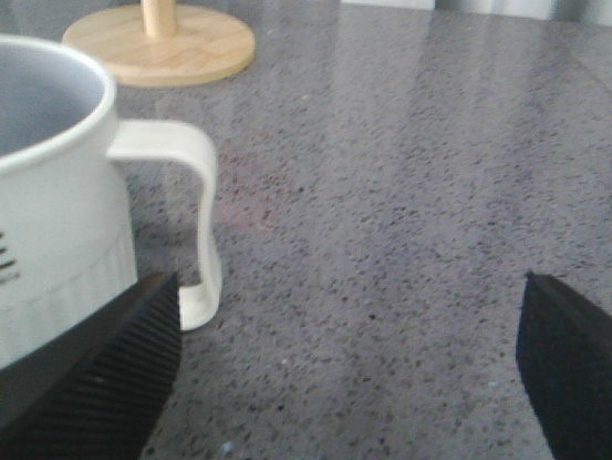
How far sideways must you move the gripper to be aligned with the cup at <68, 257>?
Roughly 7.6 cm left for the cup at <68, 257>.
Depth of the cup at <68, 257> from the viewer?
That's 14.1 cm.
